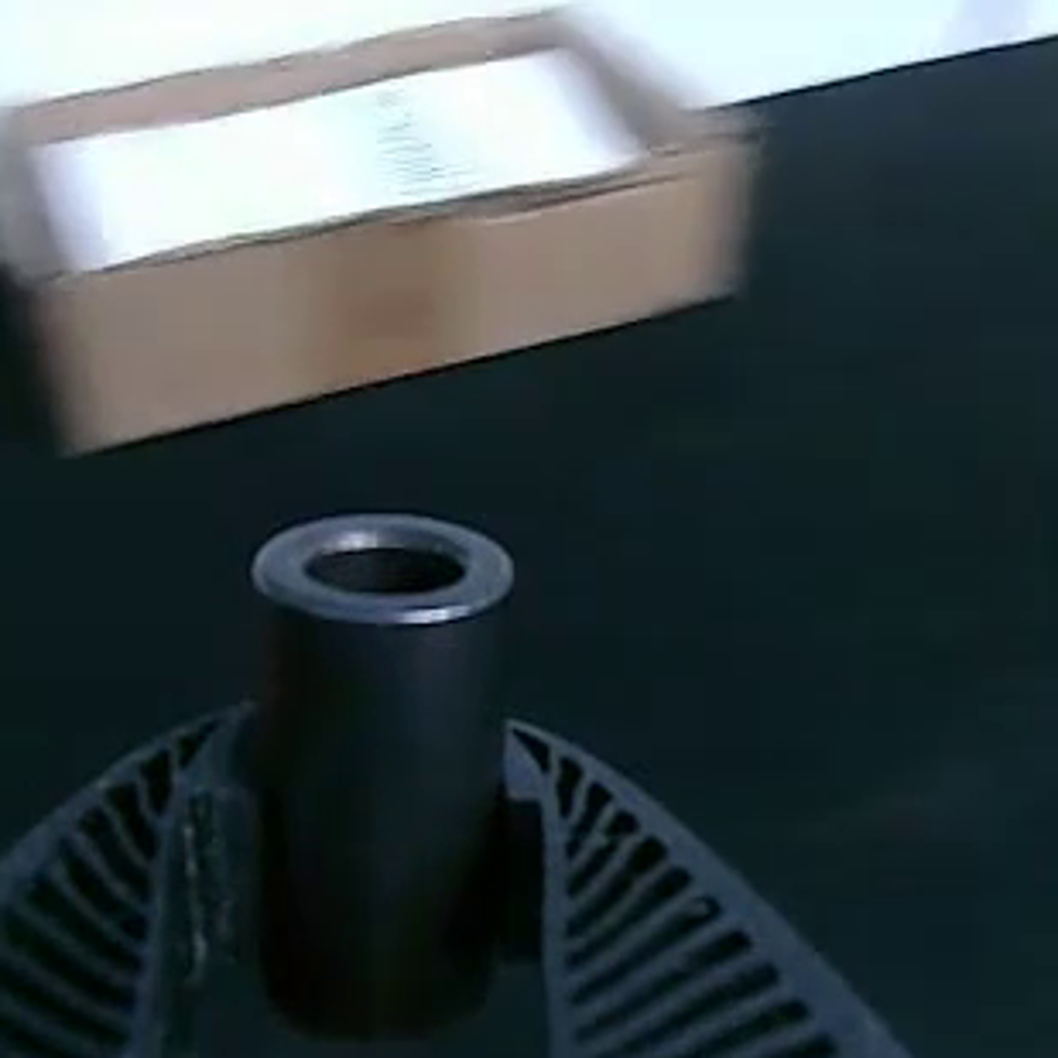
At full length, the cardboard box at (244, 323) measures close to 19.1 centimetres.
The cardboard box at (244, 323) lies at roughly 38.6 centimetres from the camera.
